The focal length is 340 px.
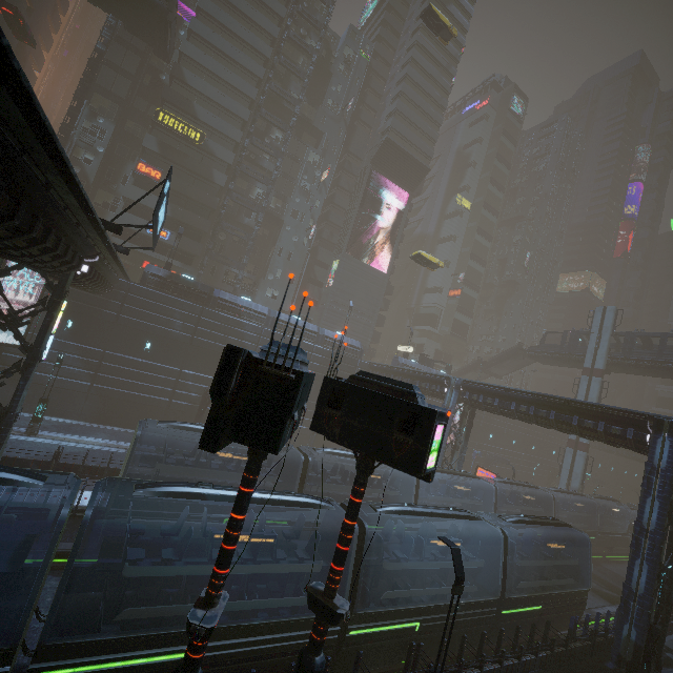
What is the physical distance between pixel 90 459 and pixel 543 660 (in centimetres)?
2575

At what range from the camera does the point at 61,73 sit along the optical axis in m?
60.3

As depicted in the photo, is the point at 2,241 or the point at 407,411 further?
the point at 2,241

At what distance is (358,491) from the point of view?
6.97m

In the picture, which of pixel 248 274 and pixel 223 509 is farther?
pixel 248 274

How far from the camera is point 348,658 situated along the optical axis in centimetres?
1119

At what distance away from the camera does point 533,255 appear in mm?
78438

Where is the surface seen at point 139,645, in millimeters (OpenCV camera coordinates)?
(-4761, 7452, 8125)

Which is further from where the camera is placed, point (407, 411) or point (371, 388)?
point (371, 388)

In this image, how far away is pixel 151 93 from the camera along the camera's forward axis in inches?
1545

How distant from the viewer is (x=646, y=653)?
15.6m

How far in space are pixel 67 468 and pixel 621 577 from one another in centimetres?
4630

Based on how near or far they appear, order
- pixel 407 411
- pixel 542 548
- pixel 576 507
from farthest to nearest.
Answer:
pixel 576 507
pixel 542 548
pixel 407 411

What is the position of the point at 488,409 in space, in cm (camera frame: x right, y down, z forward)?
(1186, 570, 2627)

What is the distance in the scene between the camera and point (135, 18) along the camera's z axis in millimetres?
34281

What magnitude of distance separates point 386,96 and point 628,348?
5081cm

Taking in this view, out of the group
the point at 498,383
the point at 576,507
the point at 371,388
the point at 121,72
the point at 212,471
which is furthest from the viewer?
the point at 498,383

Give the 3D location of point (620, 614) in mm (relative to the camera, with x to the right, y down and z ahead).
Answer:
(13842, 13535, 16375)

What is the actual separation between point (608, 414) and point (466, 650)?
14138 mm

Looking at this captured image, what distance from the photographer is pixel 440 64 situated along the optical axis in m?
54.5

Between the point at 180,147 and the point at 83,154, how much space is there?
9549mm

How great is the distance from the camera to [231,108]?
40688mm

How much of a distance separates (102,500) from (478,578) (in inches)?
715
